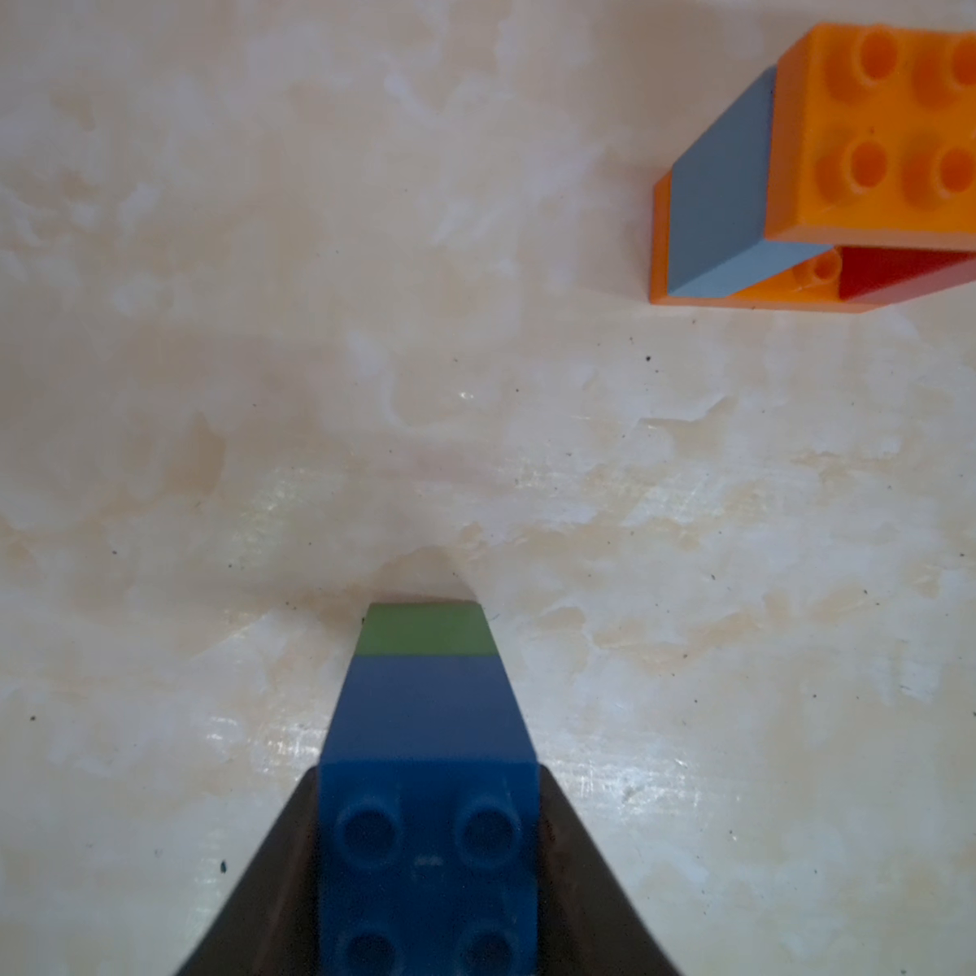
Which side of the dark blue lego brick located at (x=724, y=255) is its far side from the gripper, left or right, as the camera sees it?
Right
From the viewpoint of someone facing the lens, which side is the orange-topped block located at (x=940, y=140) on when compared to the dark blue lego brick located at (x=724, y=255), left or right?
Left
Would shifting the gripper slightly rightward, as seen by the camera, bring it nearer to the orange-topped block located at (x=940, y=140)?
Yes
